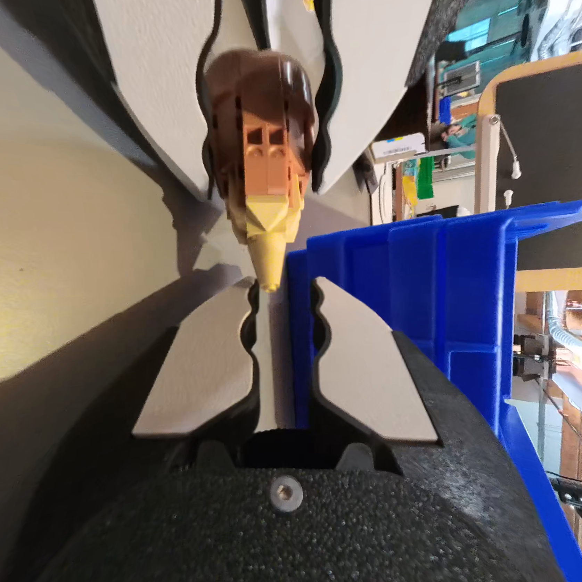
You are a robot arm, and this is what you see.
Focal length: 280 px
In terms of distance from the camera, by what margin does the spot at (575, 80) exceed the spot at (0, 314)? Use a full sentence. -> The depth gap between the spot at (0, 314) and the farther spot at (575, 80) is 0.339 m.
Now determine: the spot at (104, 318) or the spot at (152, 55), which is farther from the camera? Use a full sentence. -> In terms of distance to the camera, between the spot at (104, 318) and the spot at (152, 55) the larger belongs to the spot at (104, 318).
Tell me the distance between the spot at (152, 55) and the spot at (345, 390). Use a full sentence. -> The vector from the spot at (152, 55) to the spot at (345, 390) has a length of 0.100 m.
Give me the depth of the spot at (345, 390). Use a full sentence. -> The estimated depth of the spot at (345, 390) from the camera is 0.074 m.
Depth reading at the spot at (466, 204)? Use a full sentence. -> The camera's distance to the spot at (466, 204) comes out to 5.091 m.
